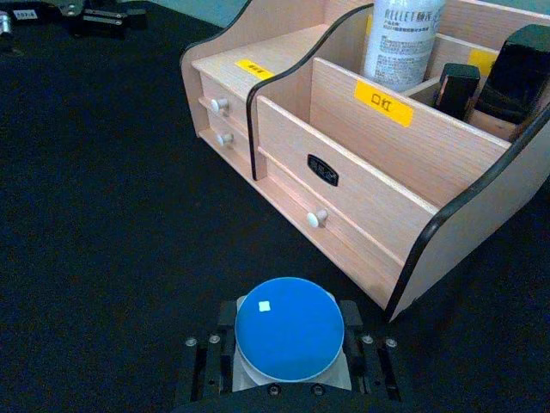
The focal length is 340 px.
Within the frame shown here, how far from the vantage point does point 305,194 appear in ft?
0.879

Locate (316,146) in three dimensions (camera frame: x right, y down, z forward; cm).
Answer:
(2.9, -3.9, 22.2)

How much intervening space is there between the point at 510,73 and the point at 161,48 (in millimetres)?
544

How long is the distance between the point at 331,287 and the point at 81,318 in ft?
0.578

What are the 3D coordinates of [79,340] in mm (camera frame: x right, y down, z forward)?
(-128, 88, 222)

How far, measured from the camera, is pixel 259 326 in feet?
0.471

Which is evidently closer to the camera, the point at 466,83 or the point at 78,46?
the point at 466,83

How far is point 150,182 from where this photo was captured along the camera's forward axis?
330 mm

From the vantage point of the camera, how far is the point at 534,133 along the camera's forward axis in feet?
0.553

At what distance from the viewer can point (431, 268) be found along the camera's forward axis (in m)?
0.203

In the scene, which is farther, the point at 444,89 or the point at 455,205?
the point at 444,89

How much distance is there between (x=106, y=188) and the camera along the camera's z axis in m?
0.326

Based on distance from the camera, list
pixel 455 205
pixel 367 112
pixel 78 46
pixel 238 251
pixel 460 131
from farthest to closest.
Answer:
pixel 78 46 > pixel 238 251 > pixel 367 112 > pixel 460 131 > pixel 455 205

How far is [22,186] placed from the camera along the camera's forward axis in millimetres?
331

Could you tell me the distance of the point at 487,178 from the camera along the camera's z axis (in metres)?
0.168

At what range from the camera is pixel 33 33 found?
0.651m

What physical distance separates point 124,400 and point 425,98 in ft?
0.920

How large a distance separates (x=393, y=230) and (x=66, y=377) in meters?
0.217

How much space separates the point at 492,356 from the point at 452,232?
8.8 centimetres

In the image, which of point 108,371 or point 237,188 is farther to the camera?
point 237,188

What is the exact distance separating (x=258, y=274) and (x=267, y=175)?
102mm

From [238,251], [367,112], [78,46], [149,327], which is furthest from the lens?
[78,46]

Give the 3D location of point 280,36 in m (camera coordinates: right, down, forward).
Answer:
(0.008, -0.185, 0.366)
